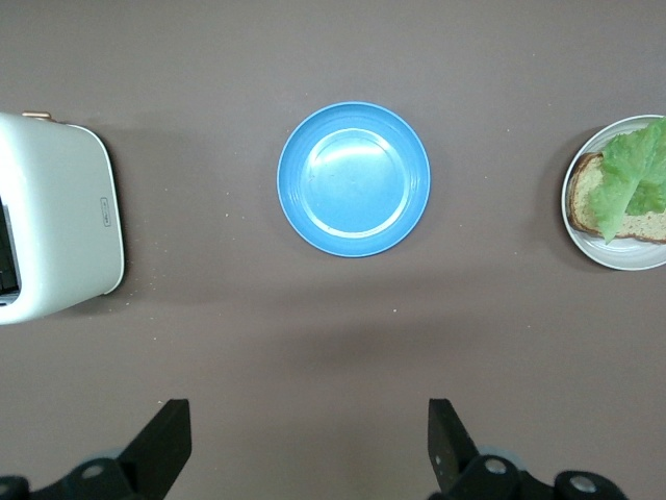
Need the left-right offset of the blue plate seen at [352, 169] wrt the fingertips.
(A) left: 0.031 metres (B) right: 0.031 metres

B

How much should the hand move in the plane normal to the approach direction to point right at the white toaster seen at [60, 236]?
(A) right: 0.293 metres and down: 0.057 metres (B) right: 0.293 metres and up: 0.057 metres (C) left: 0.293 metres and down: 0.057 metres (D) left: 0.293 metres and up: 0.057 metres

D

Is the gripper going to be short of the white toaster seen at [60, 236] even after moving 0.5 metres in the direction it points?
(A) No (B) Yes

A

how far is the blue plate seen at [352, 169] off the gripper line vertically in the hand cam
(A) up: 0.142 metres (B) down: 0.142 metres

A

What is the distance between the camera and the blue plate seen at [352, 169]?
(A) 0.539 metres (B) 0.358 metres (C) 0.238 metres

A

